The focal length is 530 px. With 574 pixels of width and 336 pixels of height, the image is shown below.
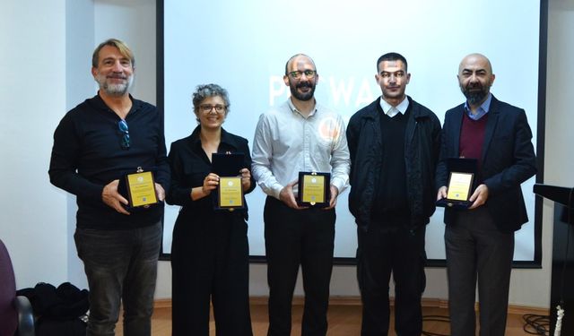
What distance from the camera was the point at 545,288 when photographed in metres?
4.32

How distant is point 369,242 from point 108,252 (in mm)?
1492

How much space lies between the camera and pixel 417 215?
3.11 m

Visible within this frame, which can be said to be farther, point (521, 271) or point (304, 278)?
point (521, 271)

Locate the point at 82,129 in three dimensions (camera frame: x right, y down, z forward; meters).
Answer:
(-0.95, -0.18, 2.48)

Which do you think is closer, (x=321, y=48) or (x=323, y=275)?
(x=323, y=275)

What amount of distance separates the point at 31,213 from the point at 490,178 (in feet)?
10.0

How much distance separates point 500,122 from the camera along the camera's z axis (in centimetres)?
296

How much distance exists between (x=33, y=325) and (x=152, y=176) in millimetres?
794

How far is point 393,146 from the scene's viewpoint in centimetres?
314

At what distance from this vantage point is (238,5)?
4.22 metres

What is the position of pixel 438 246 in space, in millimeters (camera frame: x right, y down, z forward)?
(1206, 630, 4258)

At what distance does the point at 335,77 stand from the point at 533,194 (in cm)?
179

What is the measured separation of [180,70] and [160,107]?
336 millimetres

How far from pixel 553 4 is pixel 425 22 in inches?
40.5

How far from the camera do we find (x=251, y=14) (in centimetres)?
422

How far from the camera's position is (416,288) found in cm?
318

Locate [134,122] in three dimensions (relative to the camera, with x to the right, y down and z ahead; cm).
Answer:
(-75, -22, 260)

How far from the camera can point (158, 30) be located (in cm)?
422

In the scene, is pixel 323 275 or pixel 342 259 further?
pixel 342 259

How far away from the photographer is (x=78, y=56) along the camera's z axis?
408cm
